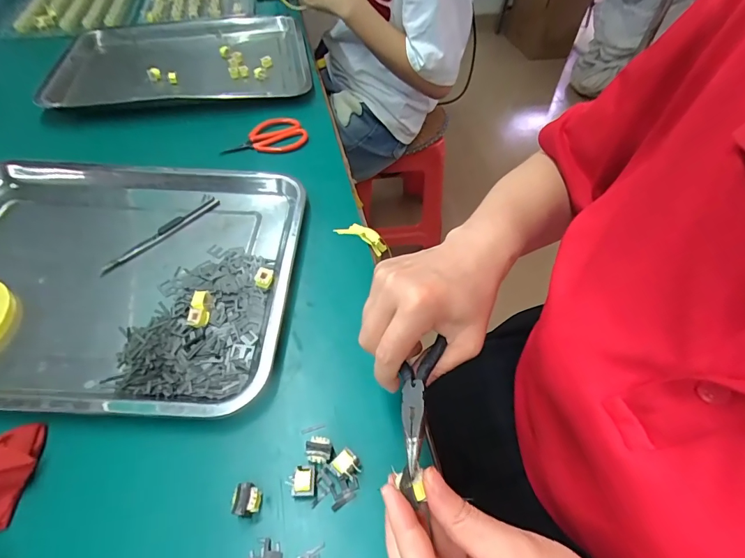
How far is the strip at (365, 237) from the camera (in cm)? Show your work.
Opposite edges: (334, 229), (381, 256)
Physical span ≈ 6.1 cm
Span in the image = √((381 − 334)² + (256 − 229)²) = 54 px
Focal length ≈ 400 px
Depth = focal length × physical span / span in the image = 400 × 6.1 / 54 = 45.2 cm
